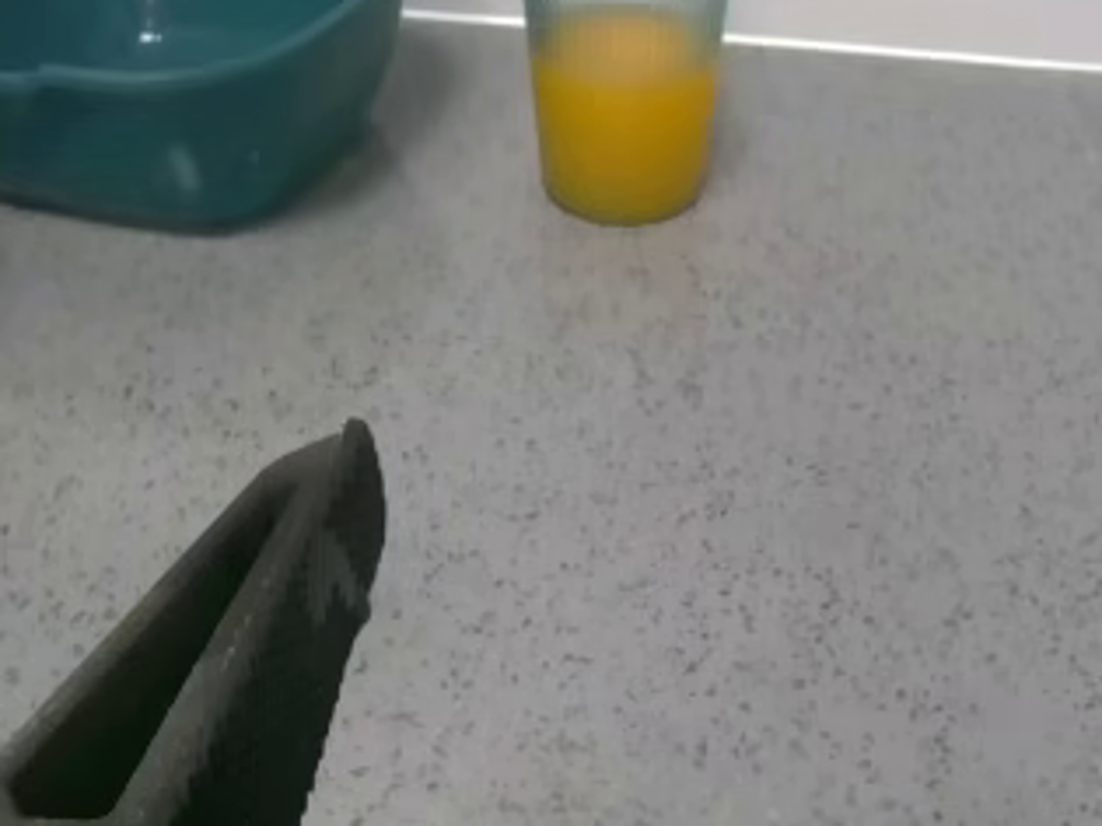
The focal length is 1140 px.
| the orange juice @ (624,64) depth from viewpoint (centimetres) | 43.4 |
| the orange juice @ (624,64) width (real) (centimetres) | 7.0 |
